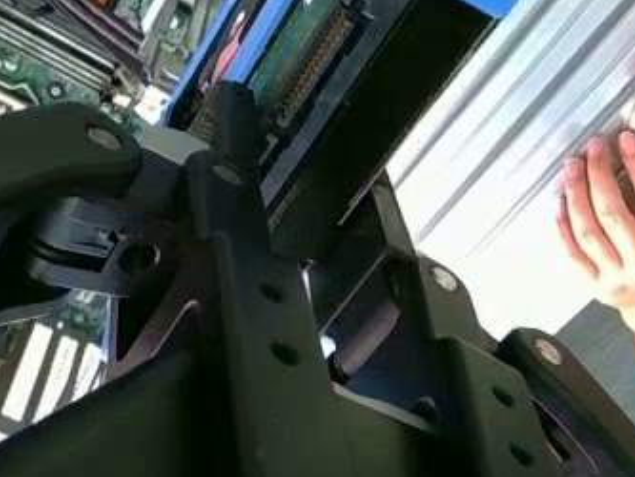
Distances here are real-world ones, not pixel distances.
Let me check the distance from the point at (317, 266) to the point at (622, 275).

That's roughly 40.5 cm.

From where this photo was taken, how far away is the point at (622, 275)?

Maybe 50.0 cm.

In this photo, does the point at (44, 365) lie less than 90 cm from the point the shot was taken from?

yep

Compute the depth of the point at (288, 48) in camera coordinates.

14.4 cm or so.

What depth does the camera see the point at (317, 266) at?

It's roughly 14.4 cm from the lens.

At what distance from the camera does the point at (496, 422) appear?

Maybe 9.2 cm.

